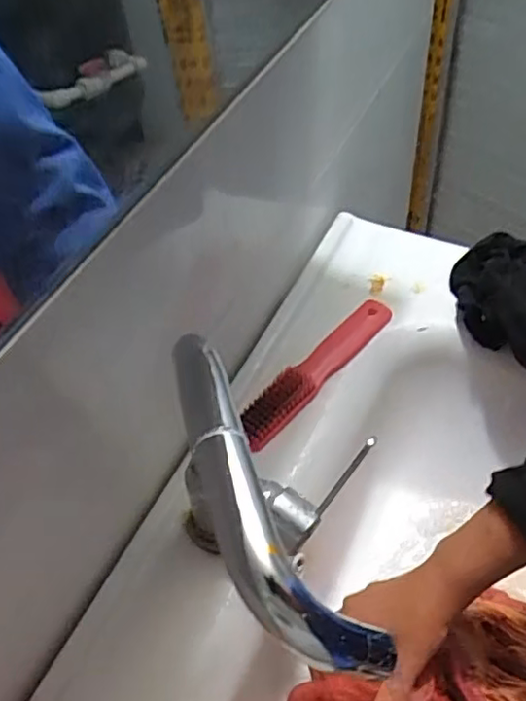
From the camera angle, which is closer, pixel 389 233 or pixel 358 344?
pixel 358 344

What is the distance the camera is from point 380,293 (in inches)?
26.08

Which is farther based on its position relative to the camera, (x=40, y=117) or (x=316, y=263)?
(x=316, y=263)

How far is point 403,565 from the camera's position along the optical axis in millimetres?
573

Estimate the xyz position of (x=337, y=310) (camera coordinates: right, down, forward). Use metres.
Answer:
(0.077, -0.030, 0.643)

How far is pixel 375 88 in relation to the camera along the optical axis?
37.35 inches

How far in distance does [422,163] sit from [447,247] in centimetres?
45.9

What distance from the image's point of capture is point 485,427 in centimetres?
60.8

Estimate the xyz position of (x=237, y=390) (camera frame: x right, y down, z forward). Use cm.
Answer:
(-2.0, 4.3, 56.3)

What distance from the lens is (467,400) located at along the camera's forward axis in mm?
610

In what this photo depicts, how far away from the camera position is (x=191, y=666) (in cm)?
41.4

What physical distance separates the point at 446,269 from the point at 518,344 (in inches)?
5.81

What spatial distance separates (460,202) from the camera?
104.9cm

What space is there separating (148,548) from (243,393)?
0.161 metres

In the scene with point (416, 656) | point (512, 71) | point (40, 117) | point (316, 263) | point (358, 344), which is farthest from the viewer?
point (512, 71)

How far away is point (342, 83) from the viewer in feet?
2.895

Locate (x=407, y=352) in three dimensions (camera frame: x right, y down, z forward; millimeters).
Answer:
(144, 10, 617)

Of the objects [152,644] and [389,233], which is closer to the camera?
[152,644]

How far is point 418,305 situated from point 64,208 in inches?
13.56

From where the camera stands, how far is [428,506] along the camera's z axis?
0.603 meters

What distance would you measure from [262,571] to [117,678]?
0.238 metres

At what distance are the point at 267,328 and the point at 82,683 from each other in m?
0.357

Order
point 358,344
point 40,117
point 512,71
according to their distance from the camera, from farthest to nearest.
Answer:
point 512,71 > point 358,344 > point 40,117
